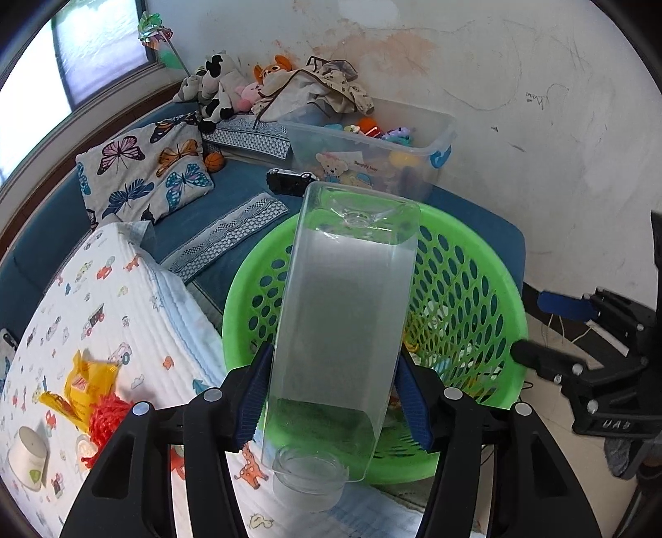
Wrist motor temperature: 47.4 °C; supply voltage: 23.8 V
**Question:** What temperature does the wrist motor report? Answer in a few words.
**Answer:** 47.4 °C

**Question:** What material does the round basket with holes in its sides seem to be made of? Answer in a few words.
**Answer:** Plastic

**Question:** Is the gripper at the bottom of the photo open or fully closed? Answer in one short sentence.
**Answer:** The gripper is partly open, with its jaws on either side of a clear container.

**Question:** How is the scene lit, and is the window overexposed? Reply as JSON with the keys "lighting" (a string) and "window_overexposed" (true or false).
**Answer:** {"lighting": "daylight from a window", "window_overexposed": true}

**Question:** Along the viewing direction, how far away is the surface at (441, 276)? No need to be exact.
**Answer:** Around 292 mm.

